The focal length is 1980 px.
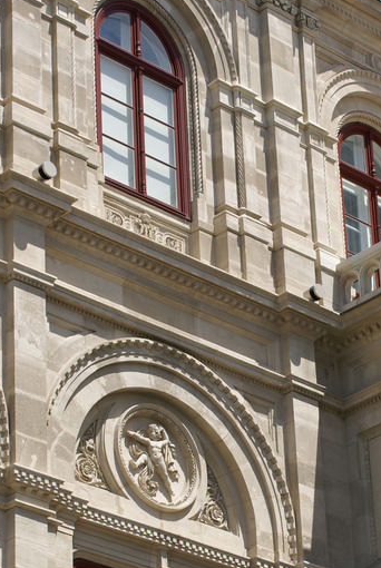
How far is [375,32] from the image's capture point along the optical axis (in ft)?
85.0

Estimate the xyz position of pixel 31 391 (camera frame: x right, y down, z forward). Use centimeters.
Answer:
(-154, 105, 1938)

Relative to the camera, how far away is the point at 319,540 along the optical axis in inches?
845

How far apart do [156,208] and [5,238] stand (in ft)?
9.28

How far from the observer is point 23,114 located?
20997 mm

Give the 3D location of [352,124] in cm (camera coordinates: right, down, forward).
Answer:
(208, -205, 2544)

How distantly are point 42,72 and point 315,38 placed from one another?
4828 millimetres

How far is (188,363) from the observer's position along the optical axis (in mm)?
21262

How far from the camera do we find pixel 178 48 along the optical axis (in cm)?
2373

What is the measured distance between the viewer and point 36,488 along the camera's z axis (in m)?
18.8

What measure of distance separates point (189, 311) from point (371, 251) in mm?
2610

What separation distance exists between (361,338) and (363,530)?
228 cm

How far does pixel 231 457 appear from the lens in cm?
2121

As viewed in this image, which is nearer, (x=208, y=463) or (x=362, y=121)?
(x=208, y=463)

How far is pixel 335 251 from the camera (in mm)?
23858

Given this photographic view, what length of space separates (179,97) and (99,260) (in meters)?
3.40

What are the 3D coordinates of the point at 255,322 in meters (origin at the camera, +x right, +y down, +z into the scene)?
(0.73, 0.43, 22.19)

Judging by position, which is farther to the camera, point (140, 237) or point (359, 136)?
point (359, 136)

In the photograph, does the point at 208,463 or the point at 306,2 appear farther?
the point at 306,2

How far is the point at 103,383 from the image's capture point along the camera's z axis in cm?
2035

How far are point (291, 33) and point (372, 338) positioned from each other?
4493 mm
